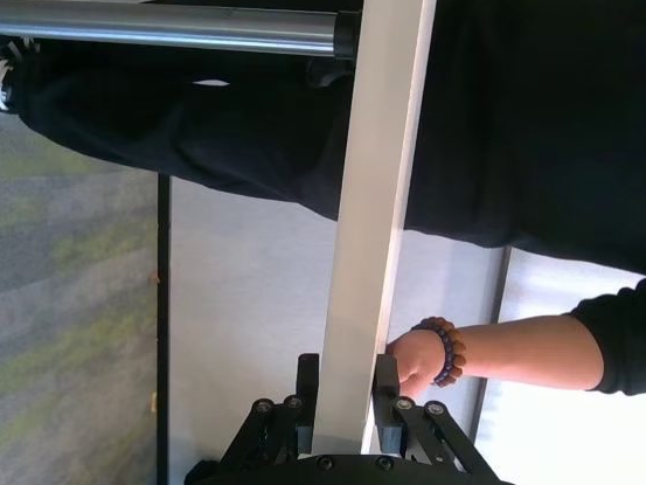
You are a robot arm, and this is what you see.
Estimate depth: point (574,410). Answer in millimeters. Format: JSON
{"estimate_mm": 1164}
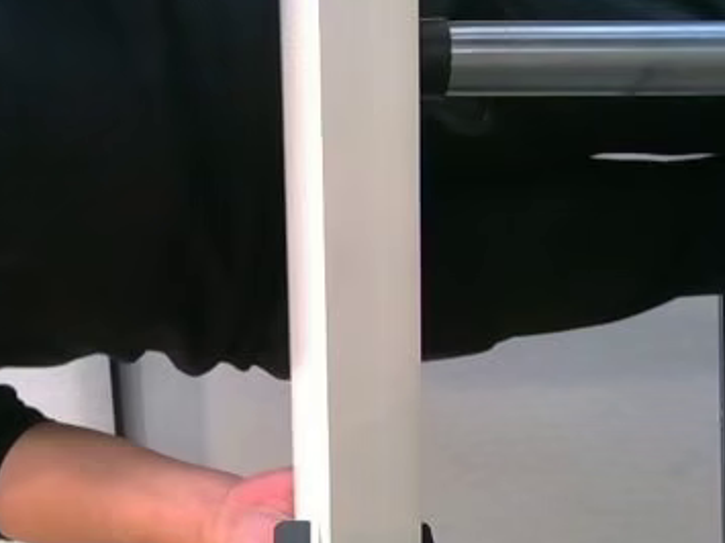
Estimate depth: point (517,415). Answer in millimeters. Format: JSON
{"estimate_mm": 1295}
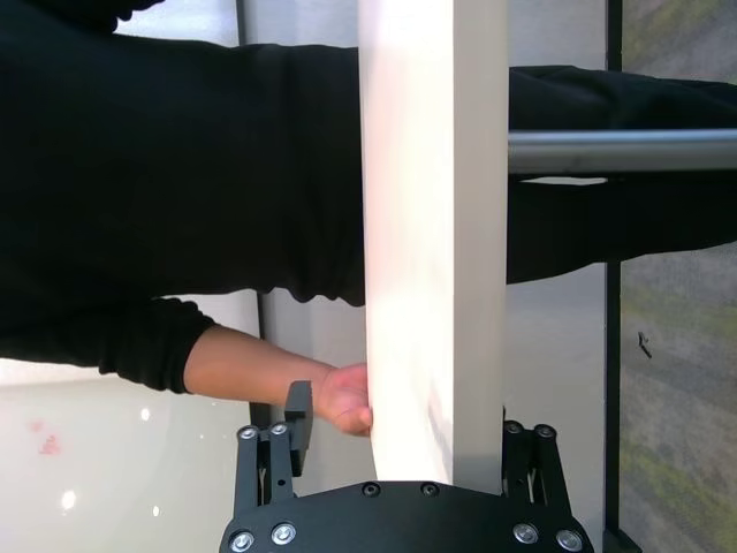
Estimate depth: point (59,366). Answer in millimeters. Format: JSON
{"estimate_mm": 1119}
